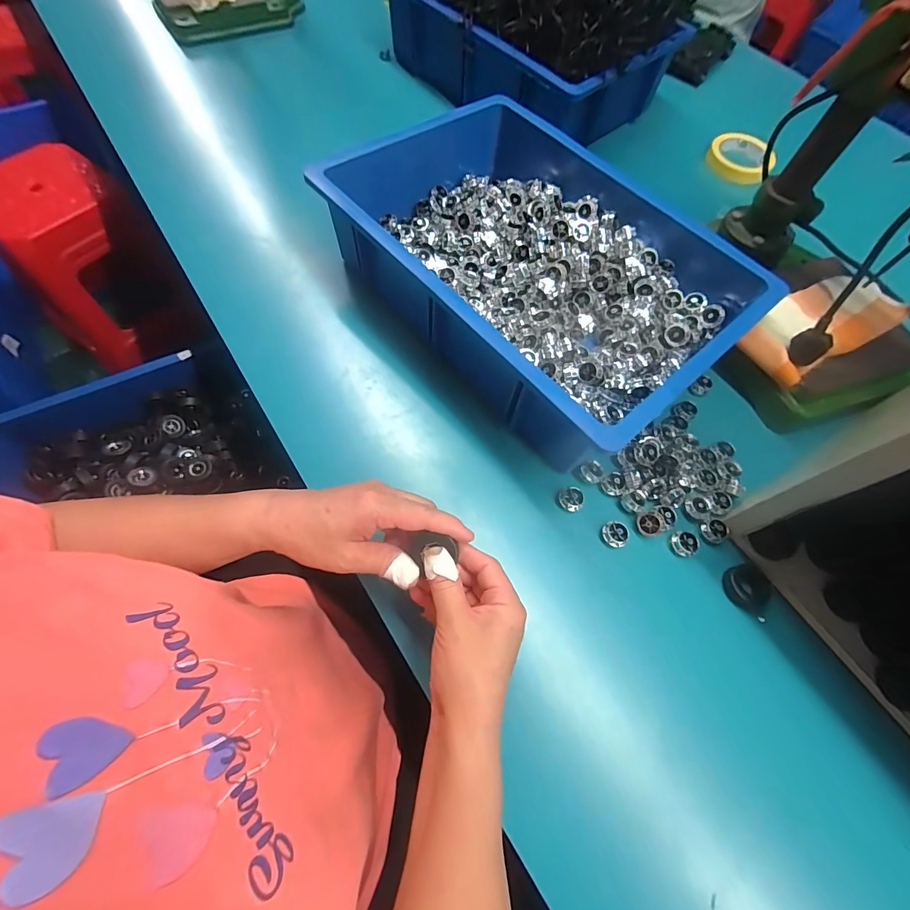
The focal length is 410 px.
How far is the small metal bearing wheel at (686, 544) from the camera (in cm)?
40.0
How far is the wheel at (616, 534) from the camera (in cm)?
39.8
